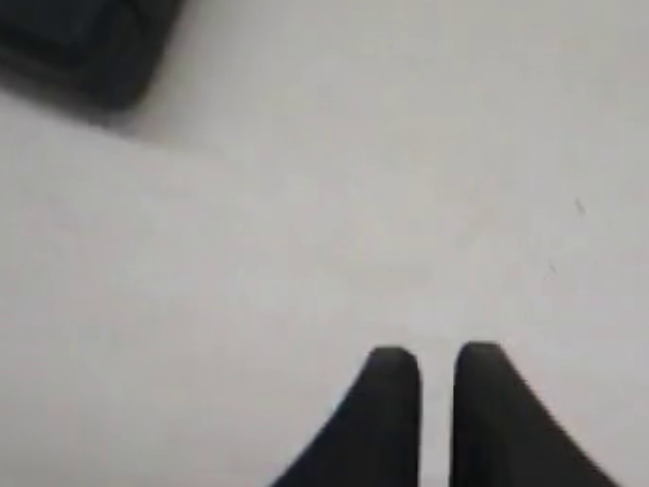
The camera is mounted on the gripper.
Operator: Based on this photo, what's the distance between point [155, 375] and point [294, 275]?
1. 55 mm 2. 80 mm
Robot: 1
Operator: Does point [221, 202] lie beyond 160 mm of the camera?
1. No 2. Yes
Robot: 2
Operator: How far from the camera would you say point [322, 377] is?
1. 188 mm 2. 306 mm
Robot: 2
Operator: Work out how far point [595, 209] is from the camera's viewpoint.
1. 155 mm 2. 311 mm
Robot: 2
